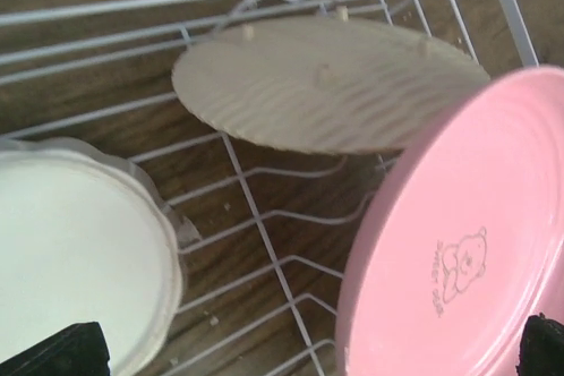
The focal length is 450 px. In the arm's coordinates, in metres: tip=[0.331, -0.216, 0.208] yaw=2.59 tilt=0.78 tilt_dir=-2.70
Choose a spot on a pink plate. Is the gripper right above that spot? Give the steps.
Pink plate: pixel (478, 236)
Going straight down, the gripper lands at: (177, 308)
Offset right in the picture ≈ 0.139 m
Offset up in the picture ≈ 0.035 m
Picture right, in the arm's axes = (cos(yaw), sin(yaw)) = (cos(2.59), sin(2.59)) = (-0.852, 0.524)
Picture up, in the arm's axes = (-sin(yaw), cos(yaw)) = (-0.524, -0.852)
Move = offset right * picture right + offset up * picture up = 0.139 * (-0.852, 0.524) + 0.035 * (-0.524, -0.852) = (-0.137, 0.043) m
New position = tip + move = (0.331, -0.216) + (-0.137, 0.043) = (0.194, -0.173) m
Distance to move = sqrt((-0.137)^2 + 0.043^2) = 0.144 m
Lined up (within 0.02 m)? 0.144 >= 0.02, so no
